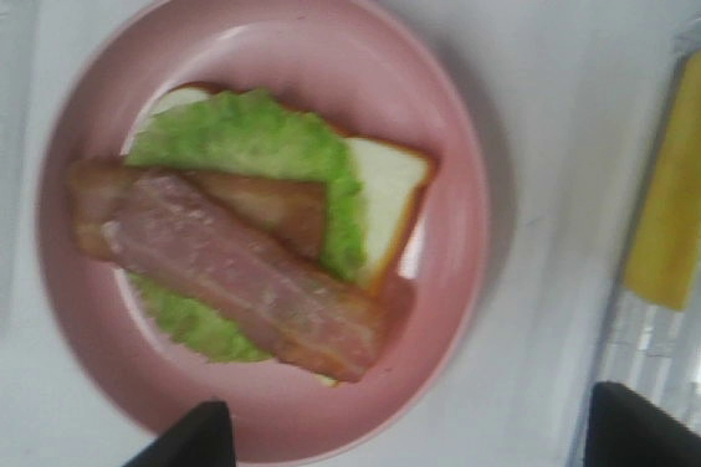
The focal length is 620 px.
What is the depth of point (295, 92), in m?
0.274
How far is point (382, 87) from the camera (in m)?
0.264
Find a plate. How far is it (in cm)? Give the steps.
Position in the image: (341, 61)
Edges: (39, 232), (486, 232)
Size in the image = 486 − 39 = 447 px
Real size ≈ 19.6 cm
Distance from the camera = focal length × real size ÷ size in the image = 620 × 19.6 ÷ 447 = 27.2 cm
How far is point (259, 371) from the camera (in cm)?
29.4
